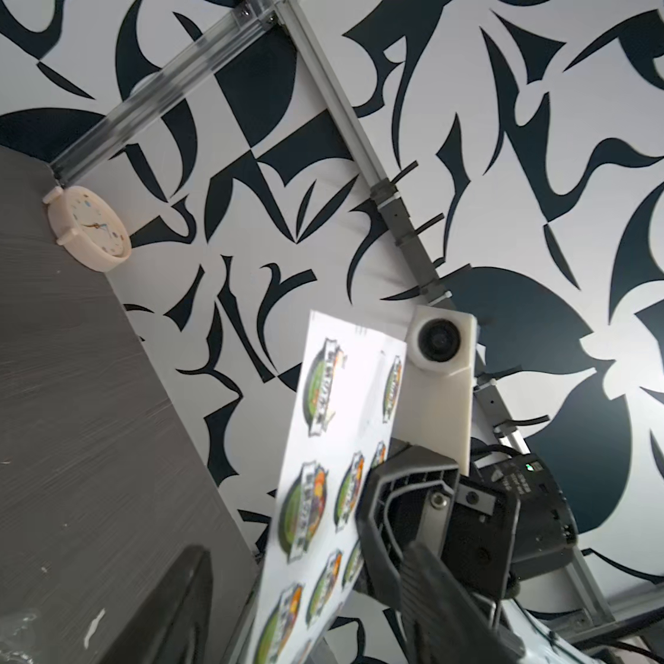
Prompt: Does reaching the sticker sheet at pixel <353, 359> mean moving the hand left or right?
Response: right

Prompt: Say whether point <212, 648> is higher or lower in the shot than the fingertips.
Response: lower

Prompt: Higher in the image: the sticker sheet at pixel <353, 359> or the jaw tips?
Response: the sticker sheet at pixel <353, 359>

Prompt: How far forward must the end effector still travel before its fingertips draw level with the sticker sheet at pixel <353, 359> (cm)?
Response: 3.0

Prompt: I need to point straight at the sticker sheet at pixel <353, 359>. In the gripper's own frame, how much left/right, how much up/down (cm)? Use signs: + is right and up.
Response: (1.4, 3.6)

